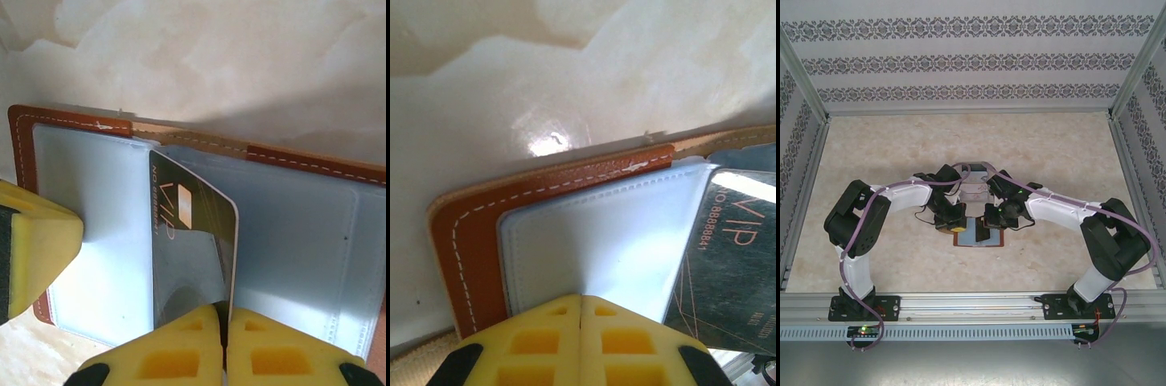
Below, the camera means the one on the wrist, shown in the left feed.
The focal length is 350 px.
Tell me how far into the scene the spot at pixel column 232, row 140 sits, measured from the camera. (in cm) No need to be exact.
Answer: About 11 cm
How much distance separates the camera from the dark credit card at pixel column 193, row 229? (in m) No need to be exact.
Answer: About 0.10 m
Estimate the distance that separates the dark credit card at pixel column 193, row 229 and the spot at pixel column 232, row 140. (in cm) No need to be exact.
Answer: About 3 cm
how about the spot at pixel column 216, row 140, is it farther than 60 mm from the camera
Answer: Yes
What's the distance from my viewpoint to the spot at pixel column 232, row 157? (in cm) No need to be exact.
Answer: About 11 cm
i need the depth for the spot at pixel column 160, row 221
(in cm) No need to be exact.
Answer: About 12 cm
